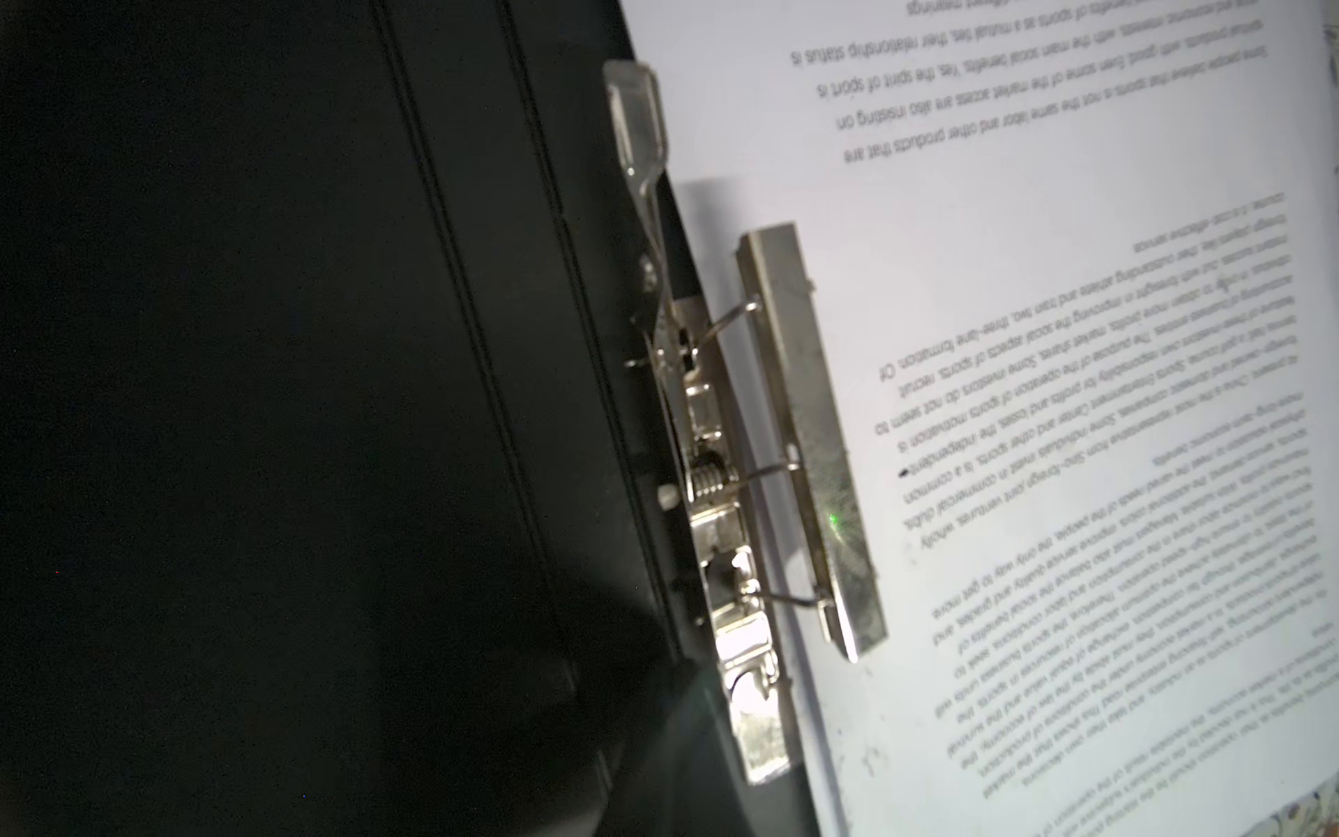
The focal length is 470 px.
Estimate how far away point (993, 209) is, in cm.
11.5
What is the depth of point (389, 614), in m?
0.084
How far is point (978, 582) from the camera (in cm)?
11.9
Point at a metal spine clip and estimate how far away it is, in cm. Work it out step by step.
Position in the image: (804, 434)
Edge pixels: (667, 426), (830, 389)
Apparent size = √((830 − 667)² + (426 − 389)²) = 167 px
True size ≈ 3.1 cm
Depth = focal length × true size ÷ apparent size = 470 × 3.1 ÷ 167 = 8.7 cm
